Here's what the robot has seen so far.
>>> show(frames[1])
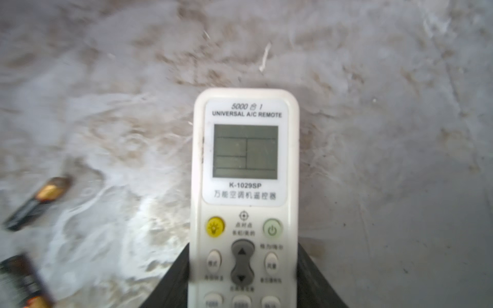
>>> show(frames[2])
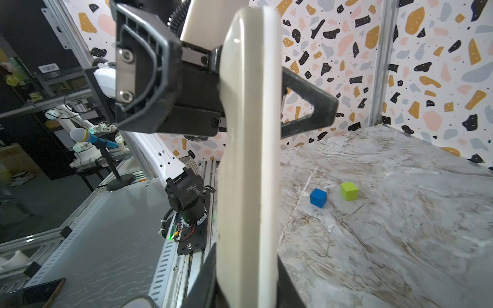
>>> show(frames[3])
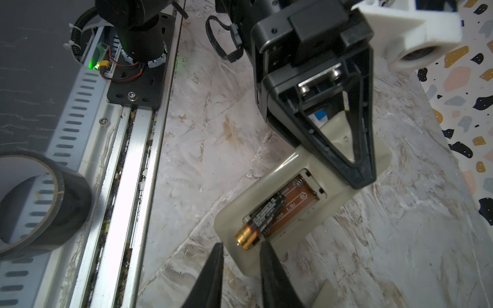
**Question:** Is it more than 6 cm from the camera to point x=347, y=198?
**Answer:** Yes.

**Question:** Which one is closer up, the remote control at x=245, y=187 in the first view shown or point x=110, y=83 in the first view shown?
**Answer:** remote control at x=245, y=187 in the first view shown

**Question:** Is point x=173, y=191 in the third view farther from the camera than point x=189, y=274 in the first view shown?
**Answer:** Yes.

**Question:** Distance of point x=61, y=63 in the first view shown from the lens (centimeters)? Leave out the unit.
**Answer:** 12.8

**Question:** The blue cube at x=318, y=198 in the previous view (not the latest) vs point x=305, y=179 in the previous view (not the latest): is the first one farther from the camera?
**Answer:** No.

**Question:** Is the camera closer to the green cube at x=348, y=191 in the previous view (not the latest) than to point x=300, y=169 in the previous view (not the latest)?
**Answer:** Yes.

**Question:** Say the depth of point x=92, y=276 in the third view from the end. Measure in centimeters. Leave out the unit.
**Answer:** 11.6

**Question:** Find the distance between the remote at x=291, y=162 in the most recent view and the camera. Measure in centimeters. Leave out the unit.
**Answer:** 12.3

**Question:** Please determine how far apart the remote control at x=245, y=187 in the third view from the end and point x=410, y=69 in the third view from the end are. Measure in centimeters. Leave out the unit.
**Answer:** 12.6

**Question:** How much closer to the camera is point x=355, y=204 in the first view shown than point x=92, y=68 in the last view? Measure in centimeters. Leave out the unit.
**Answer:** 16.4

